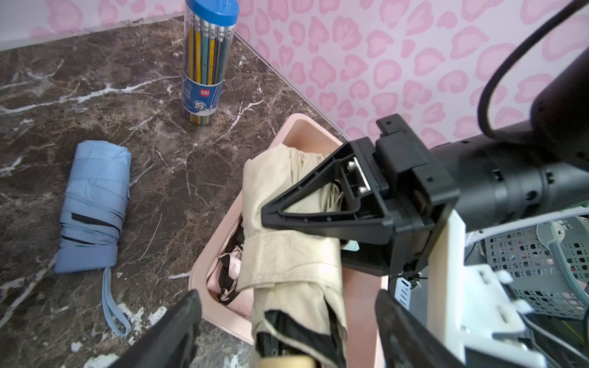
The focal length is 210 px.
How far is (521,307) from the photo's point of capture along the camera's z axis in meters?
0.099

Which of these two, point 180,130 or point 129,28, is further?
point 129,28

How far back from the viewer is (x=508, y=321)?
0.096 m

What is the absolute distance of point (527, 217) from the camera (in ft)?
0.430

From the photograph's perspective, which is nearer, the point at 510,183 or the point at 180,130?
the point at 510,183

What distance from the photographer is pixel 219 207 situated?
1.195 ft

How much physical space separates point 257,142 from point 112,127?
255mm

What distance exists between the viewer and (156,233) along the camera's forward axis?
0.306 meters

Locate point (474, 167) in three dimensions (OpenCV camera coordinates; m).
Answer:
(0.115, -0.009, 0.127)

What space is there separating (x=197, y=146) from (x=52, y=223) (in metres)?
0.217

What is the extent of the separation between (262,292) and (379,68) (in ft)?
2.101

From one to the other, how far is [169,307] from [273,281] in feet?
0.806

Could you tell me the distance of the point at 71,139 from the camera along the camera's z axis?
1.015ft

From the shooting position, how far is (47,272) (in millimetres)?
240

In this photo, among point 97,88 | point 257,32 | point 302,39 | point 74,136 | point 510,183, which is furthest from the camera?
point 257,32

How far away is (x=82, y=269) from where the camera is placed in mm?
243

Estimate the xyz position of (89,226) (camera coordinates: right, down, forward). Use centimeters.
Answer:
(-23.9, 4.9, 24.8)

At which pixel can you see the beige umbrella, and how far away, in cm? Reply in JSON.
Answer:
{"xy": [286, 254], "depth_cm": 12.1}
